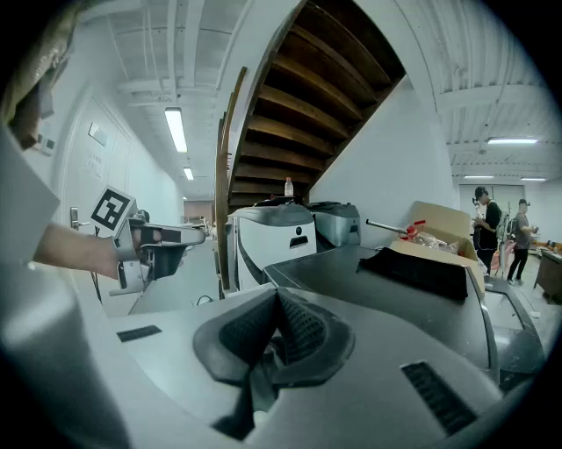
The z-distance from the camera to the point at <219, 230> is 1658 mm.
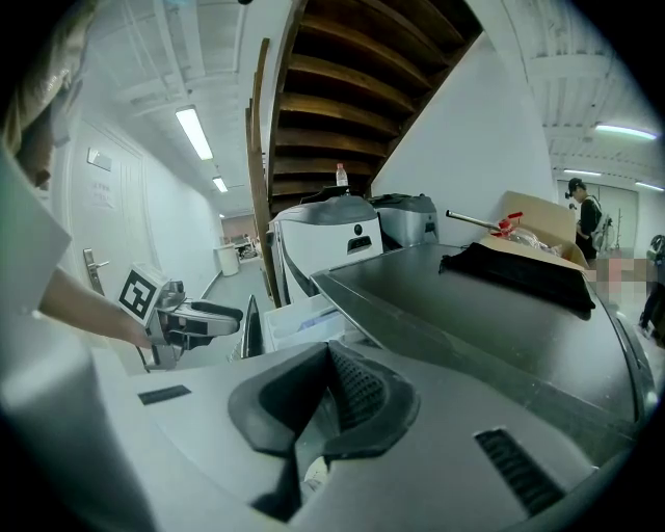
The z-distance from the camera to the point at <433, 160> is 1102 mm.
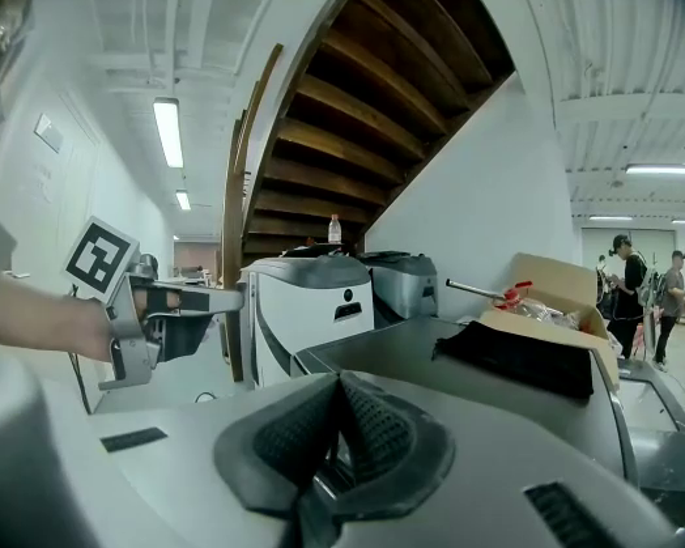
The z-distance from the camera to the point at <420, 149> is 1379 mm.
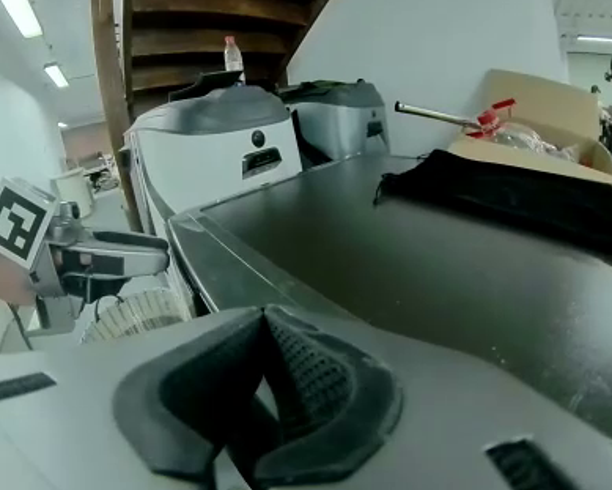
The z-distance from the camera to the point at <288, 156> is 753 mm.
